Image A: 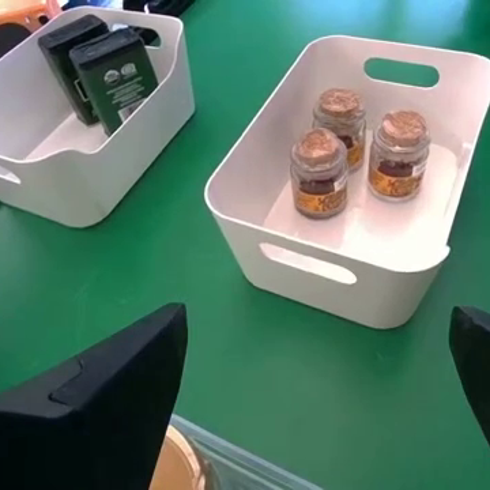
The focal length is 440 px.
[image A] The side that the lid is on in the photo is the right.
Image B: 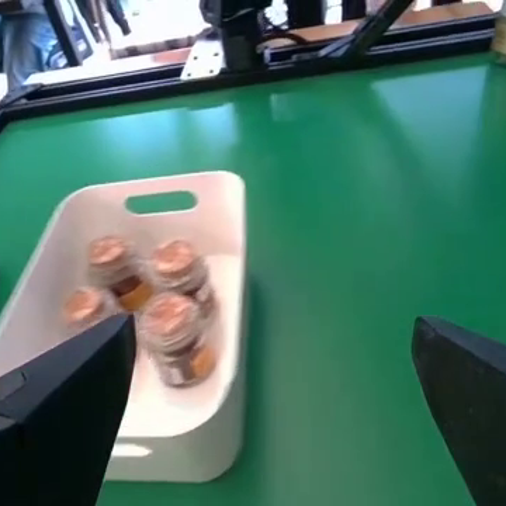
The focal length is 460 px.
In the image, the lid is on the left.
